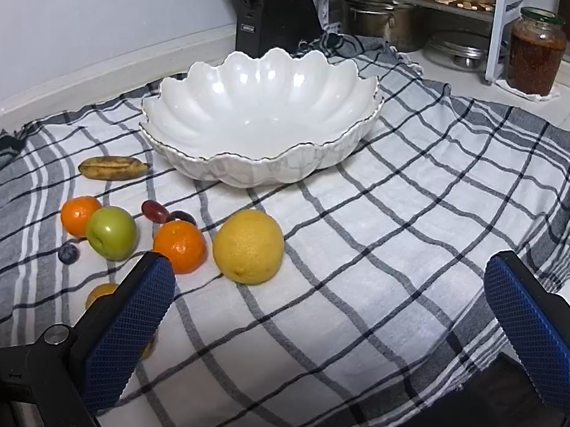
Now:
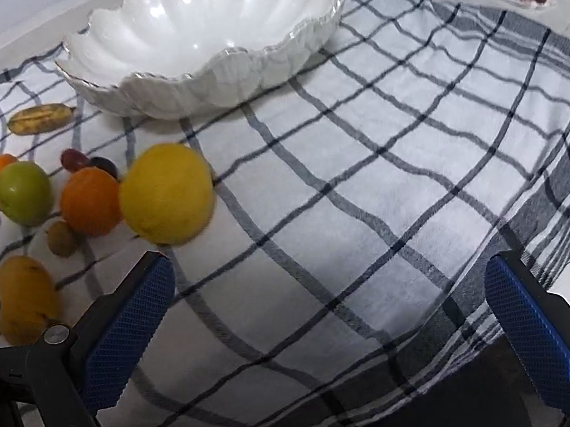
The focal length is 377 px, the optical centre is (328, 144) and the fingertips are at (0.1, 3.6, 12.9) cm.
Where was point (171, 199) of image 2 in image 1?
[260, 252]
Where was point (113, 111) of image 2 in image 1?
[189, 174]
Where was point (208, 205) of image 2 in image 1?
[280, 258]
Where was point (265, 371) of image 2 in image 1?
[315, 380]
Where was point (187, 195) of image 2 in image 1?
[271, 250]
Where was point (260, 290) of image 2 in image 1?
[318, 320]
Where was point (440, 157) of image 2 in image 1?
[450, 233]
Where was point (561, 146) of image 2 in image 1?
[543, 225]
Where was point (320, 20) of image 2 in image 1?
[366, 120]
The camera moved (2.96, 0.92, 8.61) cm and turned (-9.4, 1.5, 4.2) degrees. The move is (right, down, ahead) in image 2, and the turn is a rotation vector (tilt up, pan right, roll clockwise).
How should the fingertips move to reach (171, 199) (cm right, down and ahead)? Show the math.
Match in image 1: (260, 252)
Lens distortion: too large to triangulate
Depth ≈ 18.6 cm
Right of the camera ≈ -8.4 cm
Down from the camera ≈ 2.9 cm
From the fingertips = (right, down, depth) − fingertips = (-8.4, 2.9, 18.6) − (0.1, 3.6, 12.9) = (-8.5, -0.7, 5.7) cm
Is that point where the fingertips would close? no
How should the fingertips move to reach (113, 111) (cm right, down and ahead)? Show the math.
Match in image 1: (189, 174)
Lens distortion: too large to triangulate
Depth ≈ 26.4 cm
Right of the camera ≈ -17.1 cm
Down from the camera ≈ -2.6 cm
From the fingertips = (right, down, depth) − fingertips = (-17.1, -2.6, 26.4) − (0.1, 3.6, 12.9) = (-17.2, -6.2, 13.5) cm
Is that point where the fingertips would close? no
